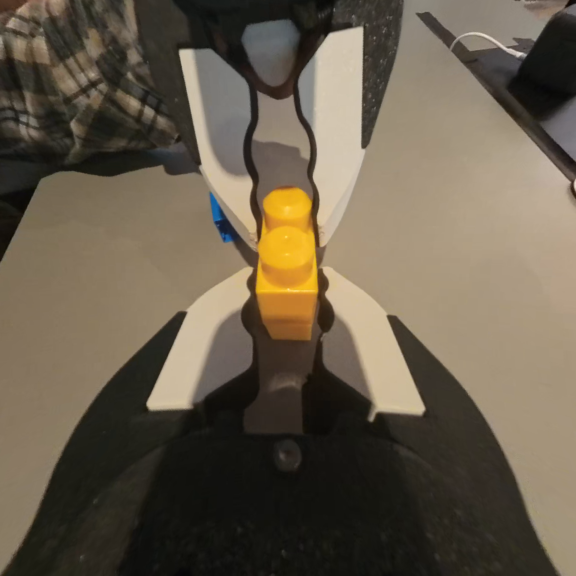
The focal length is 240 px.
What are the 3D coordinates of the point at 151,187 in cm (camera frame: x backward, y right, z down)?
(-27.8, -15.7, -11.5)

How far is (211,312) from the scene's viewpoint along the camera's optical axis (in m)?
0.09

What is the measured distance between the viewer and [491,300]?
193 millimetres

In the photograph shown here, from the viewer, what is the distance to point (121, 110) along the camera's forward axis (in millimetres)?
224

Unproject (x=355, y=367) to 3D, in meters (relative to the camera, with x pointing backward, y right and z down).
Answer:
(-0.072, 0.020, 0.024)

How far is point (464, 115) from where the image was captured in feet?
0.99

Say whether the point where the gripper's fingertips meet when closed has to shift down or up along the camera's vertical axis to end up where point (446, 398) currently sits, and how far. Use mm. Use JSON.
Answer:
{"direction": "down", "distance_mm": 39}

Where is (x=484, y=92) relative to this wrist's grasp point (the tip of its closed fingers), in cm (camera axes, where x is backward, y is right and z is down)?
(-17.5, 25.9, -24.8)

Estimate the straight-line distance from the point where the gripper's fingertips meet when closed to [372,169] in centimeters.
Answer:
19.8

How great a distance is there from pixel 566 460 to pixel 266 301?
205 millimetres

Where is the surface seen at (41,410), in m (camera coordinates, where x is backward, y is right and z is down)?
(-0.178, -0.181, 0.090)

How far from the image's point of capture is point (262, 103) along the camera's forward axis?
0.34 metres

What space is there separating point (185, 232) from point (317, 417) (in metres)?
0.21

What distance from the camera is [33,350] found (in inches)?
7.83

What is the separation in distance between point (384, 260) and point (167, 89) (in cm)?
18.8

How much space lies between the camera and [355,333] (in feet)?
0.28

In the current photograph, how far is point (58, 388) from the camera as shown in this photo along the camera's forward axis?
0.18 metres

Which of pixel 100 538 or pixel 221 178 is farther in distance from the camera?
pixel 221 178

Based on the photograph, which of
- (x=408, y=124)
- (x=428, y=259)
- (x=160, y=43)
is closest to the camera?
(x=160, y=43)

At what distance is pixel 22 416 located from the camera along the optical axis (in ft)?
0.58

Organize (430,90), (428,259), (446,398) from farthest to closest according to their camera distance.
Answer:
(430,90) → (428,259) → (446,398)

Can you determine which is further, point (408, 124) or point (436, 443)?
point (408, 124)

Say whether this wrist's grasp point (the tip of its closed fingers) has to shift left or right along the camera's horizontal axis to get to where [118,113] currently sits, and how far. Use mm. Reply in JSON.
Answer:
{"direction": "left", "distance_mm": 158}

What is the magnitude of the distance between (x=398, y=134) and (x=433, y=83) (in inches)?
5.05

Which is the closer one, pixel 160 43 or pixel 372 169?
pixel 160 43

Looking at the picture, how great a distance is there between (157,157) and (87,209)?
0.10m

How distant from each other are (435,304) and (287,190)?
0.15m
